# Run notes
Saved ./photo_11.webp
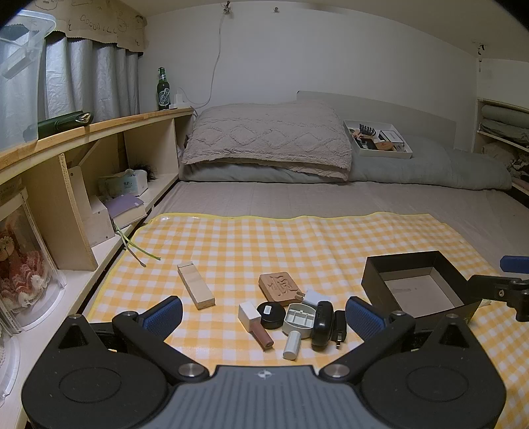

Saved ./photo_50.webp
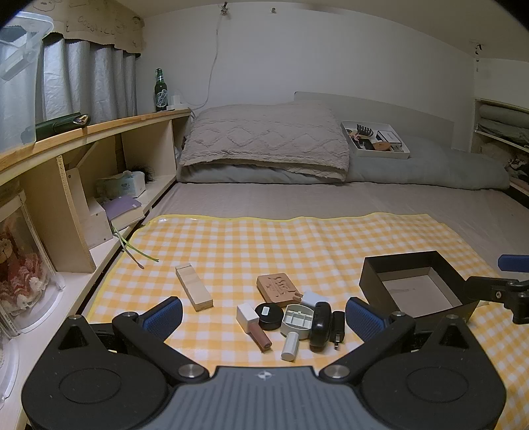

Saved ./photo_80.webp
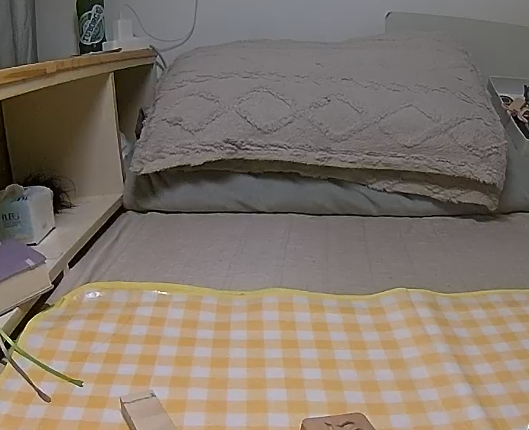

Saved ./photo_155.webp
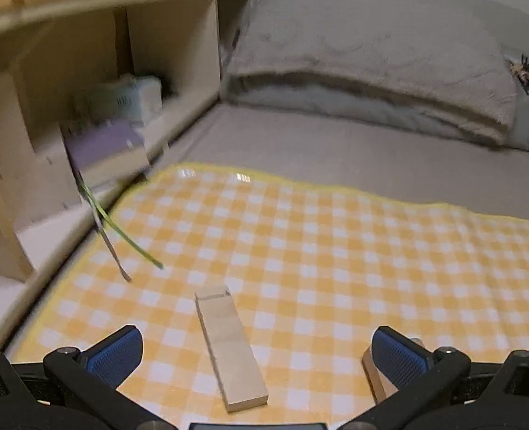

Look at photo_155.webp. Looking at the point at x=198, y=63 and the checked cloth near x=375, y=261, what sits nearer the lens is the checked cloth near x=375, y=261.
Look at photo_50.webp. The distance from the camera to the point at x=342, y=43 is one thousand thirteen millimetres.
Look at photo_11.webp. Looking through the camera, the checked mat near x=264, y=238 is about six hundred forty-six millimetres away.
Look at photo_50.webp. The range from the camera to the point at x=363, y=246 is six hundred twenty-six millimetres.
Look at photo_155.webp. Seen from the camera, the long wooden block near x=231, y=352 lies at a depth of two hundred seventy-five millimetres.
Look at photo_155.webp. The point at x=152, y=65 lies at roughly eight hundred forty-six millimetres from the camera.
